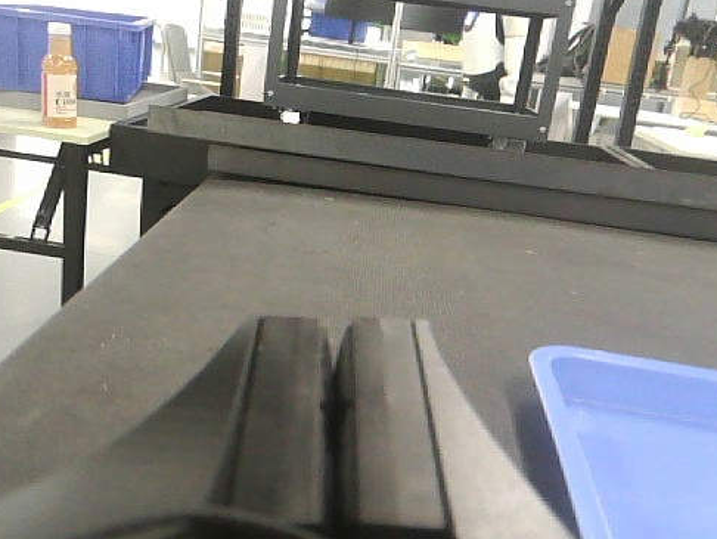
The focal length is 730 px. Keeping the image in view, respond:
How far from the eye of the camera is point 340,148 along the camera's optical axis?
3.203 ft

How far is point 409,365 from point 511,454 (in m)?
0.34

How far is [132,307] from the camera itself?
1.807 ft

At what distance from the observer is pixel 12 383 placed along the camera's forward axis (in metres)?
0.43

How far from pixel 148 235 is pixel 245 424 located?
664 mm

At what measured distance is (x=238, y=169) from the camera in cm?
99.6

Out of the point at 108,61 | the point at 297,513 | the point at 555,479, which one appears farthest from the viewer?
the point at 108,61

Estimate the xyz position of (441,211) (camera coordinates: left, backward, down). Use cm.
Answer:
(-10.9, -95.6, -7.6)

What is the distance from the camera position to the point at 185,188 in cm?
101.1

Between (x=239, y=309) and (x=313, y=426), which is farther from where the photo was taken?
(x=239, y=309)

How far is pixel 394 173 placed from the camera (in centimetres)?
99.5

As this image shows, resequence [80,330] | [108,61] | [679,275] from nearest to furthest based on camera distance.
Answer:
[80,330] < [679,275] < [108,61]

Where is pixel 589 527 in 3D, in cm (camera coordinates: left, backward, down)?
(-10.2, -34.3, 11.4)

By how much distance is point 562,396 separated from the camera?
0.50 m

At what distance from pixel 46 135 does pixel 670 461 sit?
1.13 m

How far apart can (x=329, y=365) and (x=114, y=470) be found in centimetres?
3.7

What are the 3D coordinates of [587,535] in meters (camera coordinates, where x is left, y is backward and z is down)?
(-0.100, -0.340, 0.116)

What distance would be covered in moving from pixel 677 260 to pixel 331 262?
42.5 cm

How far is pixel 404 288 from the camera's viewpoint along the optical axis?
2.223 feet

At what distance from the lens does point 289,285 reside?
0.65m

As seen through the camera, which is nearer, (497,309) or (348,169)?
(497,309)

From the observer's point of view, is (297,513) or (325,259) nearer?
(297,513)
